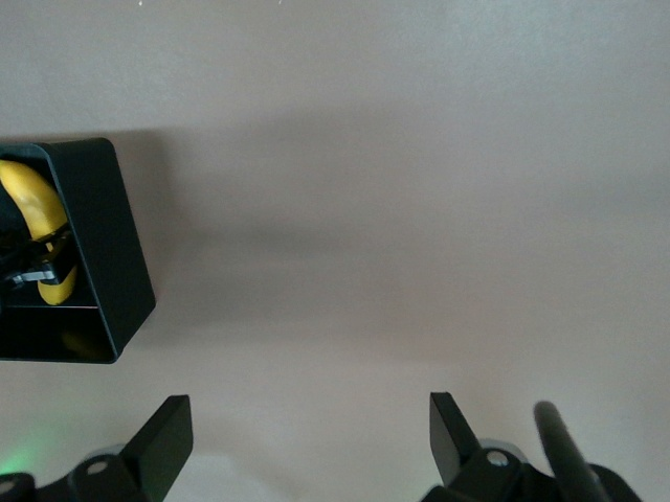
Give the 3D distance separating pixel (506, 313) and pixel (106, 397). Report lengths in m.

roughly 0.597 metres

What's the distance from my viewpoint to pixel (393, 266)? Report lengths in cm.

roughly 46.7 centimetres

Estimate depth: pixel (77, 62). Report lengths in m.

roughly 0.418 metres

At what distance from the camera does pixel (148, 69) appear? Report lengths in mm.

roughly 412 millimetres

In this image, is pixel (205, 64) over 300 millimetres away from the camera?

yes

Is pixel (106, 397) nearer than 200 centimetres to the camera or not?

yes

